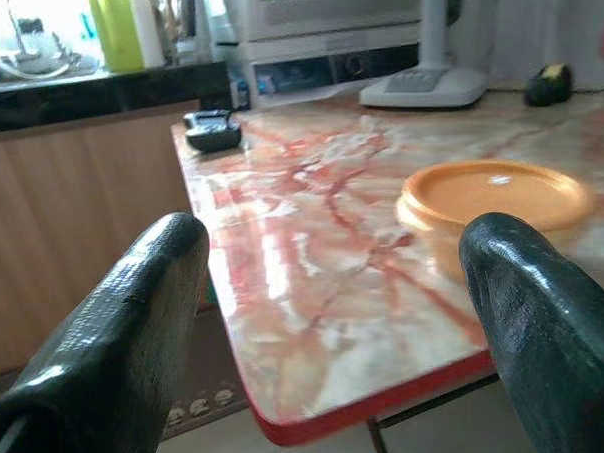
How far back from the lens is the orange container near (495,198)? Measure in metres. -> around 0.304 metres
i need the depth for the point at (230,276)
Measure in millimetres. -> around 313 millimetres
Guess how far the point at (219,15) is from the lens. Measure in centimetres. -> around 111.4 centimetres
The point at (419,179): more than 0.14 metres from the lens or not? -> yes
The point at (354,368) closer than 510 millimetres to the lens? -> yes
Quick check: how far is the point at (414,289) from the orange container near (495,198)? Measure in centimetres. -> around 9.9 centimetres
